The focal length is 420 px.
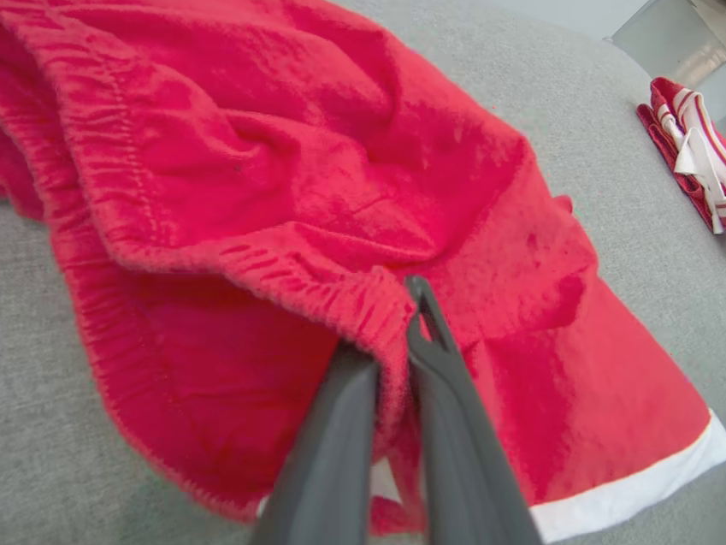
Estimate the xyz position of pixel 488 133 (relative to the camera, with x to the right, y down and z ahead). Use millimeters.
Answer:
(49, -55, 158)

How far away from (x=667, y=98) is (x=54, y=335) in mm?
508

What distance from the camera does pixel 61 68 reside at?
0.101m

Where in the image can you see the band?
(315,271)

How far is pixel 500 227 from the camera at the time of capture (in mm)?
164

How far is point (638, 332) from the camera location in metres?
0.195

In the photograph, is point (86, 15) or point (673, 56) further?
point (673, 56)

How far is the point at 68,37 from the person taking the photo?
0.106m

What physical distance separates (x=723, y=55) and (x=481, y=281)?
13.073 ft

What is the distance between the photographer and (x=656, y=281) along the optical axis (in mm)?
278

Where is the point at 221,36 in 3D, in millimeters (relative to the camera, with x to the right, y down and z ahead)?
(-44, -74, 128)

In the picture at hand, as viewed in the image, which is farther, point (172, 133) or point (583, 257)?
point (583, 257)

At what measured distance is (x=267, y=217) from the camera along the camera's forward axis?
12.9cm

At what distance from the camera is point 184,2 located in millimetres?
133

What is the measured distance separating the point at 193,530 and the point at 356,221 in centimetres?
10.5

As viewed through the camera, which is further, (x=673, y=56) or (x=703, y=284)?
(x=673, y=56)

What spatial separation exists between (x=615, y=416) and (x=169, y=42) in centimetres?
20.9

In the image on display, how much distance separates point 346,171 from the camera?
5.69 inches
